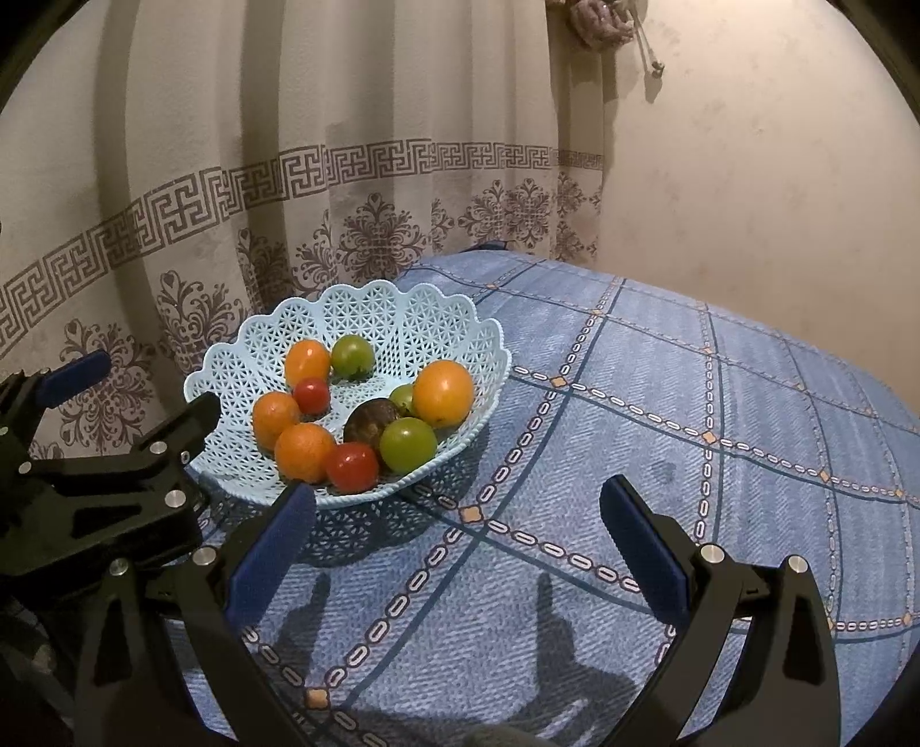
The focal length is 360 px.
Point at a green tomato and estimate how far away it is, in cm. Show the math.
Location: (407, 442)
Opposite edges: (383, 458), (431, 428)
Size in pixels = sqrt((431 - 383)^2 + (458 - 428)^2) = 57 px
Actual size ≈ 2.9 cm
Depth = focal length * actual size / size in pixels = 360 * 2.9 / 57 = 18.3 cm
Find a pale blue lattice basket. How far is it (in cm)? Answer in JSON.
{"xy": [423, 325], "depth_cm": 28.3}
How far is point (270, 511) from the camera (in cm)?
8.0
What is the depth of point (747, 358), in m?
0.29
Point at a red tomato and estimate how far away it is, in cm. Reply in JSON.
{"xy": [352, 468], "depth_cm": 17.2}
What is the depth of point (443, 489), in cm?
19.7
